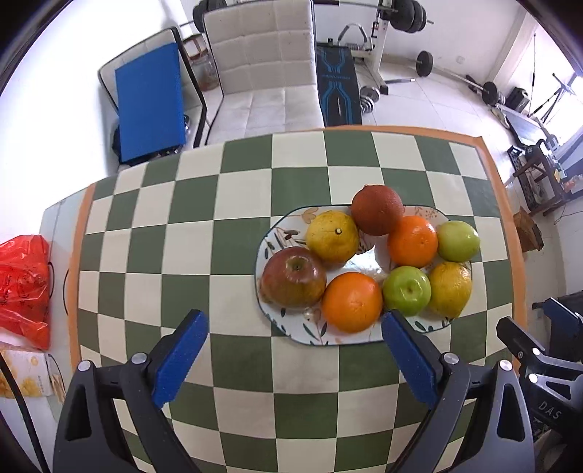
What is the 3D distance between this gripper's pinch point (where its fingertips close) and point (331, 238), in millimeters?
99

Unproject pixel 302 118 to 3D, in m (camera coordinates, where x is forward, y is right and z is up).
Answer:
(0.696, 0.033, 0.456)

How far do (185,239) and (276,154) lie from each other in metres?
0.180

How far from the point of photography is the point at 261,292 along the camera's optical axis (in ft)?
0.768

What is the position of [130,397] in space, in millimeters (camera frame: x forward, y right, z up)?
(44, -52, -47)

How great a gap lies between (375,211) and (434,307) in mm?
126

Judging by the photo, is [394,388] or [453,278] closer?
[453,278]

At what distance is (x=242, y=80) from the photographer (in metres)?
0.706

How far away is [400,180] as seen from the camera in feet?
0.953

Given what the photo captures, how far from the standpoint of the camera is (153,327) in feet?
0.843

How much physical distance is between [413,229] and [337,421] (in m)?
0.250

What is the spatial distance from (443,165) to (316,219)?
10.24 inches

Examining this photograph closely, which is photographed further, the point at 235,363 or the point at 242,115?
the point at 242,115

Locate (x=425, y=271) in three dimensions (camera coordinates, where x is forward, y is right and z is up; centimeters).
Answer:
(22.7, 15.4, -2.9)

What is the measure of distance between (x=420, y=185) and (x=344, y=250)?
7.24 inches

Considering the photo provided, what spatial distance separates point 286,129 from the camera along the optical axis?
684mm

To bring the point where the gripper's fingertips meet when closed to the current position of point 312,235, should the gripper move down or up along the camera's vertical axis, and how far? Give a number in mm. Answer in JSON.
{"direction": "up", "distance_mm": 46}

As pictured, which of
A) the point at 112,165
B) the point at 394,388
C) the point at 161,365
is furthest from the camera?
the point at 112,165

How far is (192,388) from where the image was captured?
234 mm

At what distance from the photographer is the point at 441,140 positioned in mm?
307

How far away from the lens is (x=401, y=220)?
217mm

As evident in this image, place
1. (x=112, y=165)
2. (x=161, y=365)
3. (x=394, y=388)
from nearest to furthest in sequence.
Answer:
(x=161, y=365), (x=394, y=388), (x=112, y=165)

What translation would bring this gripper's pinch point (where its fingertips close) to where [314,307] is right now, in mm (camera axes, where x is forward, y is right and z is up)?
(118, 24, -34)

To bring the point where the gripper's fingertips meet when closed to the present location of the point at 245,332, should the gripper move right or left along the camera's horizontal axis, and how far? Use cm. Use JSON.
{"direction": "left", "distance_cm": 5.9}

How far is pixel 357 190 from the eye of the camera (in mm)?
289

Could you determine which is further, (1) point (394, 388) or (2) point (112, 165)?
(2) point (112, 165)

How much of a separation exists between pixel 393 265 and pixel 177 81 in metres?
0.865
